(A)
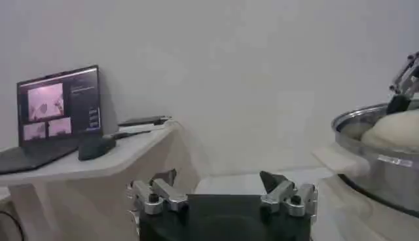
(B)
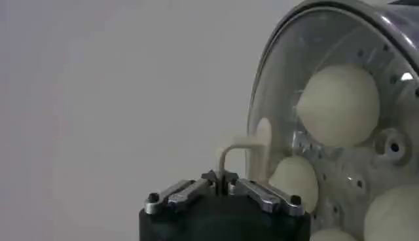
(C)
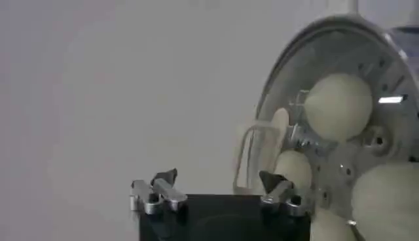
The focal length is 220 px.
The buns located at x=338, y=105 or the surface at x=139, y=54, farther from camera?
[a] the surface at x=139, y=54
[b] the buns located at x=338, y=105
[a]
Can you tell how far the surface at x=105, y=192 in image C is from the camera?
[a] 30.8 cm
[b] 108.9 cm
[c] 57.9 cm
[c]
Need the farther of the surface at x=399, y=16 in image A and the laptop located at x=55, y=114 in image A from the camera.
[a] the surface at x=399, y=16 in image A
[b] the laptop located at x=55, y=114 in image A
[b]
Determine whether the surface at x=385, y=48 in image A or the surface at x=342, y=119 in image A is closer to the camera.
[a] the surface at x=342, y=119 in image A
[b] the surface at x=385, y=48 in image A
[a]
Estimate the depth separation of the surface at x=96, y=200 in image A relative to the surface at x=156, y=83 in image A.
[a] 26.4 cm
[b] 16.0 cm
[b]
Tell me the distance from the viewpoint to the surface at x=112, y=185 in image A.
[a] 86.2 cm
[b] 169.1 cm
[a]
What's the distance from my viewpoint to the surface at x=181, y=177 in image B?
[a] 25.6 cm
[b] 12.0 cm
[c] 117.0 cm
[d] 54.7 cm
[d]
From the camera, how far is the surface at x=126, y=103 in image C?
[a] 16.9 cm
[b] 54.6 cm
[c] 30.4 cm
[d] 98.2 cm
[b]
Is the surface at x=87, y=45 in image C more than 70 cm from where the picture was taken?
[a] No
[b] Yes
[a]
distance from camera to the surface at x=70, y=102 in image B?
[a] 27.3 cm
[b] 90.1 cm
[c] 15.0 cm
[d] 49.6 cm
[d]
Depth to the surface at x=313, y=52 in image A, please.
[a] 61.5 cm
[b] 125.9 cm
[a]
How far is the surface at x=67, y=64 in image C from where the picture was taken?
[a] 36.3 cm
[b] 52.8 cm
[b]
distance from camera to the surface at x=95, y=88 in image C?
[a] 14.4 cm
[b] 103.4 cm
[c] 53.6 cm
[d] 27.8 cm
[c]
